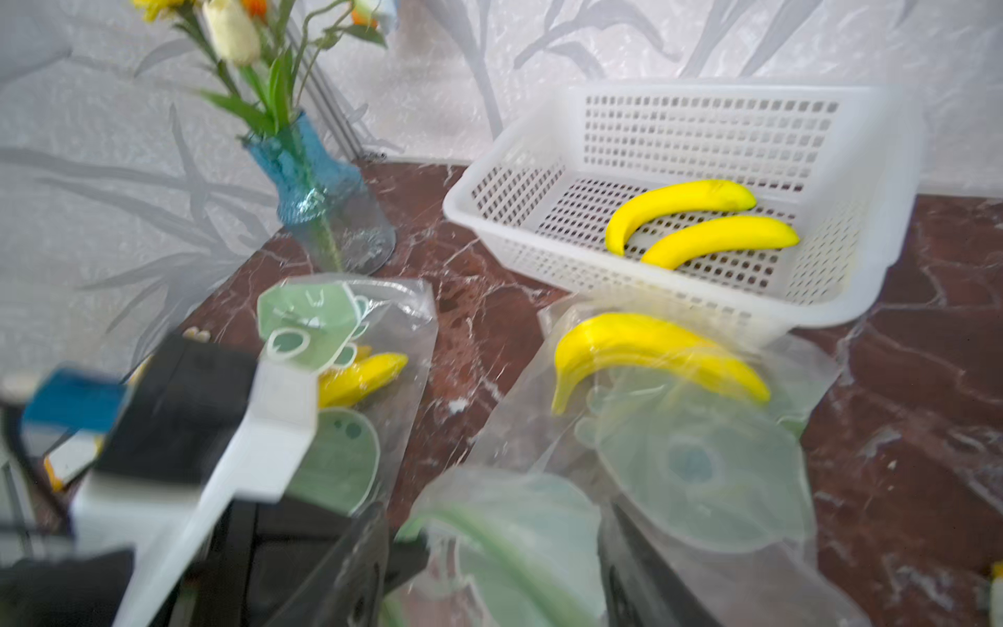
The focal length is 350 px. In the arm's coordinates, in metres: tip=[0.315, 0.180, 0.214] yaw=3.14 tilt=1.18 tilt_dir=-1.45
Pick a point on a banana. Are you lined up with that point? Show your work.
Banana: pixel (698, 194)
Going straight down, the gripper lands at: (576, 590)
Gap right in the picture ≈ 0.184 m
Gap up in the picture ≈ 0.323 m
Picture right, in the arm's axes = (cos(yaw), sin(yaw)) = (cos(3.14), sin(3.14)) = (-1.000, 0.002)
Picture up, in the arm's axes = (-sin(yaw), cos(yaw)) = (-0.002, -1.000)
Move = gap right × picture right + gap up × picture up = 0.184 × (-1.000, 0.002) + 0.323 × (-0.002, -1.000) = (-0.185, -0.323) m
New position = tip + move = (0.315, 0.180) + (-0.185, -0.323) = (0.130, -0.143) m
Length of the move = √((-0.185)² + (-0.323)²) = 0.372 m
Lined up (within 0.02 m)? 0.372 ≥ 0.02, so no
